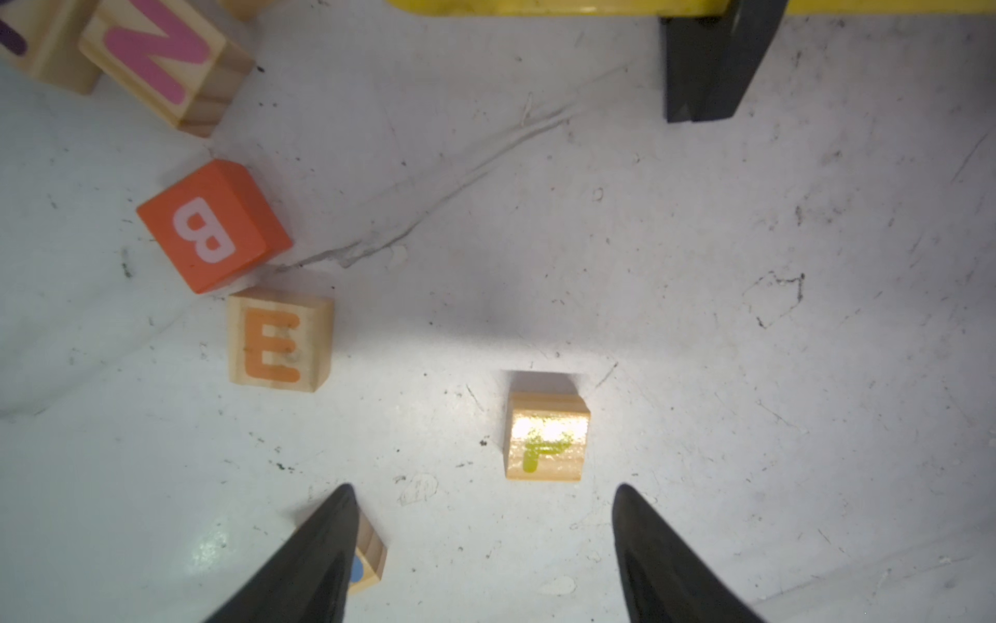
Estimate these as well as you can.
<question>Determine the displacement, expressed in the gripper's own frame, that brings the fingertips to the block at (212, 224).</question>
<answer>8.6 cm to the left; 6.1 cm up; 4.6 cm forward.</answer>
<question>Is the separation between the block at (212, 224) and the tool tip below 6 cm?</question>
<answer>No.</answer>
